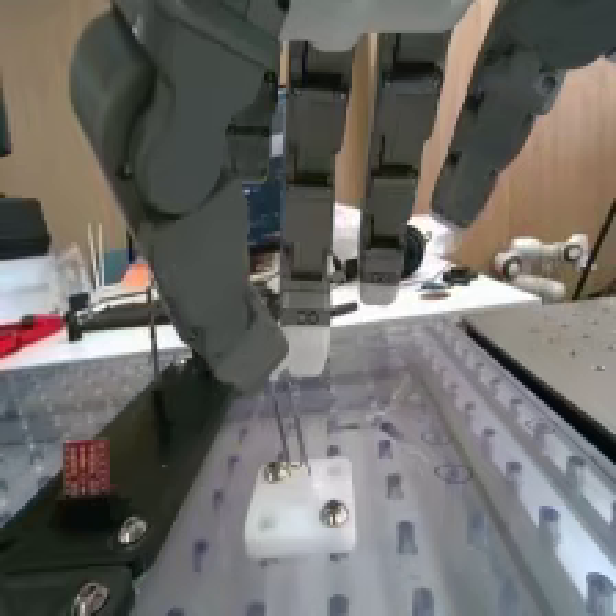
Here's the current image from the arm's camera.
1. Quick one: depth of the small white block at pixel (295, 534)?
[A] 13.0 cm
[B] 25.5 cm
[A] 13.0 cm
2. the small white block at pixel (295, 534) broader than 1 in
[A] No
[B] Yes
[B] Yes
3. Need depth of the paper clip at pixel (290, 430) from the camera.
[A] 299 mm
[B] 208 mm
[B] 208 mm
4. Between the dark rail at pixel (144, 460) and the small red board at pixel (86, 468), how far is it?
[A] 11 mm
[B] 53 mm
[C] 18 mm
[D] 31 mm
[D] 31 mm
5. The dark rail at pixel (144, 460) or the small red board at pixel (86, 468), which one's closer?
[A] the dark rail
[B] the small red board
[B] the small red board
